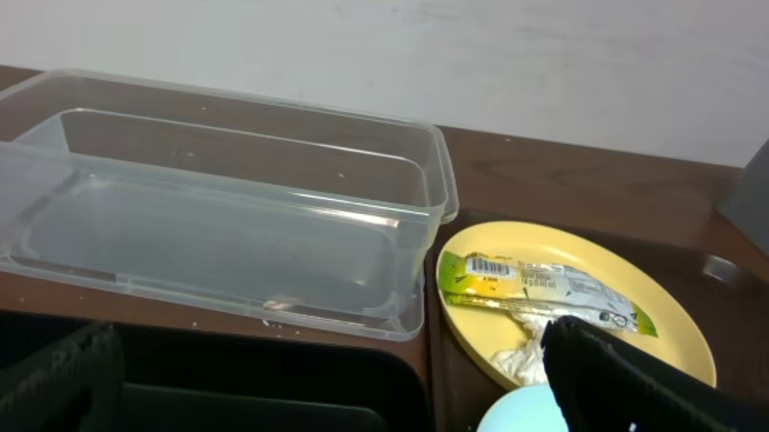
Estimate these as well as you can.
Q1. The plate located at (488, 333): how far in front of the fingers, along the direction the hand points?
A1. About 16 centimetres.

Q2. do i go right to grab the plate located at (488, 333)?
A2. Yes.

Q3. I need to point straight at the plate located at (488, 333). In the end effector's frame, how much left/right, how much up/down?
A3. 11 centimetres to the right and 16 centimetres down.

